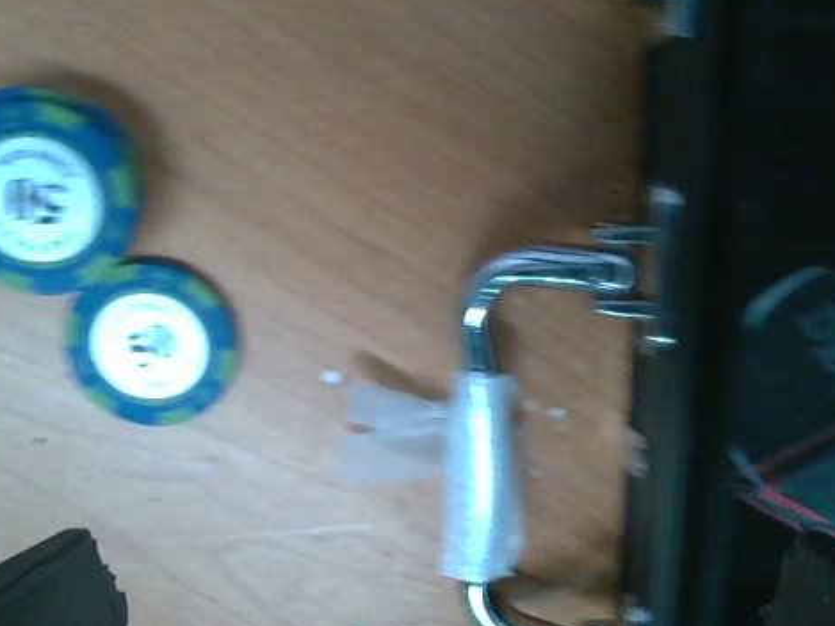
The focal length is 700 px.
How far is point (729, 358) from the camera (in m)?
0.132
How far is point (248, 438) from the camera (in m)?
0.172
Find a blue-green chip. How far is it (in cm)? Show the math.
Location: (154, 338)
Endpoints: (68, 343), (237, 343)
Span in the image = 237 - 68 = 169 px
True span ≈ 4.0 cm
Depth = focal length · true span / span in the image = 700 · 4.0 / 169 = 16.6 cm
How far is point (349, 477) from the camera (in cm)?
17.6
